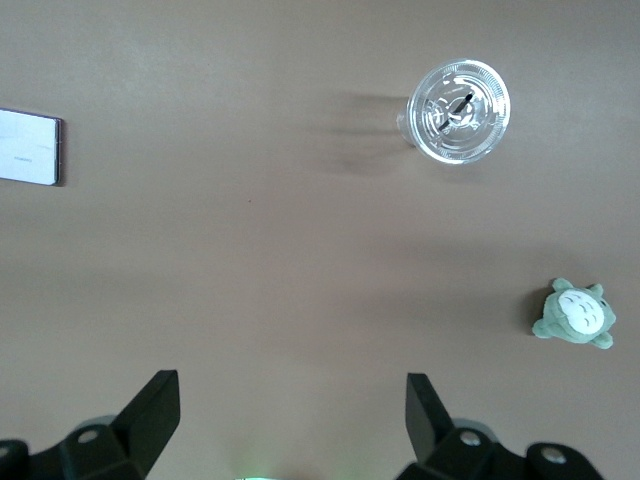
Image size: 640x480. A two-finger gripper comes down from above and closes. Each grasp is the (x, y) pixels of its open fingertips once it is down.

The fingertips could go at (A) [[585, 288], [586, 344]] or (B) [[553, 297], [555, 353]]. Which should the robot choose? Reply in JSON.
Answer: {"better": "A", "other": "slips"}

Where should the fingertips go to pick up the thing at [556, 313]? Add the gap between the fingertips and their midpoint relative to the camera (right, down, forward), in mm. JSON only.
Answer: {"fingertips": [[583, 288], [585, 345]], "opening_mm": 90, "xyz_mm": [371, 108, 542]}

